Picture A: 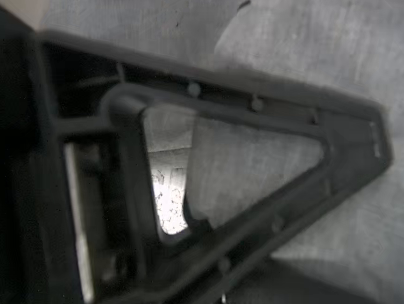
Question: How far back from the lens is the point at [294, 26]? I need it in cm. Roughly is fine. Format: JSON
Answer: {"result_cm": 8}

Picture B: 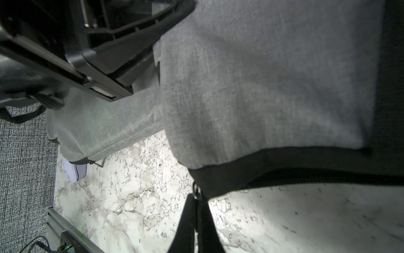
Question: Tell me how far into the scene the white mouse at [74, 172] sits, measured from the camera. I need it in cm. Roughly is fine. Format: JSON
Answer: {"result_cm": 34}

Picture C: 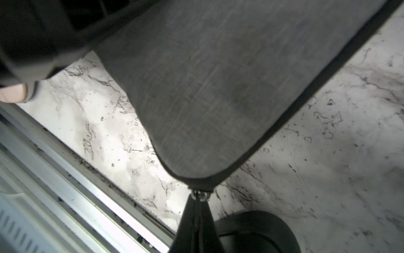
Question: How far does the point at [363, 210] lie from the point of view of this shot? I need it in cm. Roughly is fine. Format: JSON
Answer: {"result_cm": 12}

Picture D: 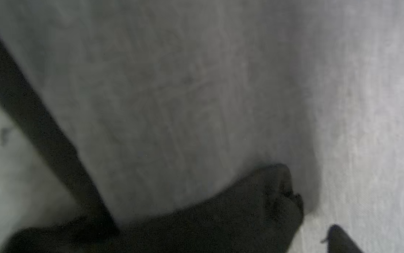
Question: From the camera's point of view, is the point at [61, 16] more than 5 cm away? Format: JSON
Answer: {"result": true}

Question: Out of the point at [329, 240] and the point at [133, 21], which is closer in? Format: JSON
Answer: {"result": "point at [133, 21]"}

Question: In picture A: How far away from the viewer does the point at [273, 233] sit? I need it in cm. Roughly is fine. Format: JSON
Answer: {"result_cm": 8}

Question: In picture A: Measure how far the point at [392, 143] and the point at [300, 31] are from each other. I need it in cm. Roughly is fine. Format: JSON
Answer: {"result_cm": 4}

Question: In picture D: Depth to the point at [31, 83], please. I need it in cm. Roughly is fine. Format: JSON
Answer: {"result_cm": 7}

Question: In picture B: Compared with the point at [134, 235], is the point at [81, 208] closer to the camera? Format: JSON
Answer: {"result": false}

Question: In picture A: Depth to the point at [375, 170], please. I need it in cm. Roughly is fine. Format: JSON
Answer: {"result_cm": 7}

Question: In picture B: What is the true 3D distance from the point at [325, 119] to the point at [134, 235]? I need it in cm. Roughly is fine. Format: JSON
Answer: {"result_cm": 27}

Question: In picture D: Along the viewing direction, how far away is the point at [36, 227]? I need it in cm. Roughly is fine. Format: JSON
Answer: {"result_cm": 9}

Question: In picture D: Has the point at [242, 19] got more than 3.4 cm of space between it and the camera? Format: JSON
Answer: {"result": true}

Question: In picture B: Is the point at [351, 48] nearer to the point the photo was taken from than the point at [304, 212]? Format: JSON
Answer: {"result": true}

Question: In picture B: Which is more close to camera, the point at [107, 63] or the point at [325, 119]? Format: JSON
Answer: {"result": "point at [325, 119]"}

